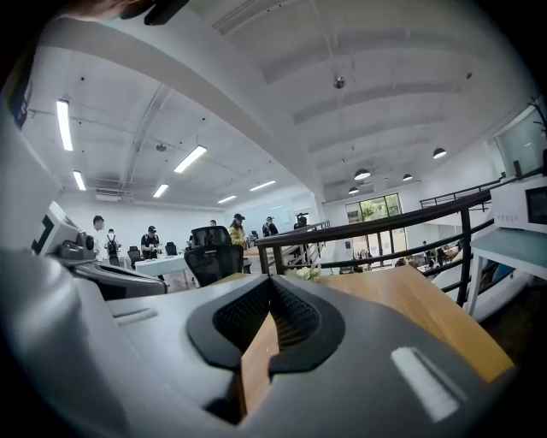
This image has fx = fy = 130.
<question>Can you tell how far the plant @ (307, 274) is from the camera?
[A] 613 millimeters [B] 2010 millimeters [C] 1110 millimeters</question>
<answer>A</answer>
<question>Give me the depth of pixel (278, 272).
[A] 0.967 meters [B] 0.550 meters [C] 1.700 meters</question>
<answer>A</answer>
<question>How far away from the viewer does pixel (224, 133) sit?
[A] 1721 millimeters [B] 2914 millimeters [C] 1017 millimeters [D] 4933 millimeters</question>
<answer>B</answer>
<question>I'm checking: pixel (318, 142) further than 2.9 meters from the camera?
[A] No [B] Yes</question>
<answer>B</answer>
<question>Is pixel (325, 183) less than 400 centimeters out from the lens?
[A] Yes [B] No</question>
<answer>B</answer>
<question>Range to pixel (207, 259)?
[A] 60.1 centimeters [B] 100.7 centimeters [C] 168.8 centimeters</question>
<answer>B</answer>
